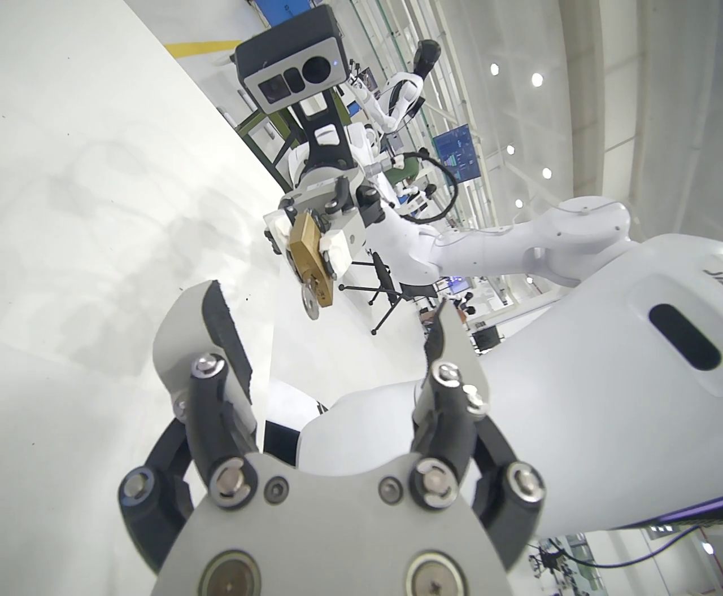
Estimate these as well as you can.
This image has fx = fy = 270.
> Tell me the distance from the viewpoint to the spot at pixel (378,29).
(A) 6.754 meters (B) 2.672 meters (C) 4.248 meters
C
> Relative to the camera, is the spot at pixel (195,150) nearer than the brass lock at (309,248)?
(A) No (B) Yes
A
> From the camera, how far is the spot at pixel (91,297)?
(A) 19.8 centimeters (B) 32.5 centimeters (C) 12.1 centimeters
A
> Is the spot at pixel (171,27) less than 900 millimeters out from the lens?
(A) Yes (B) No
B
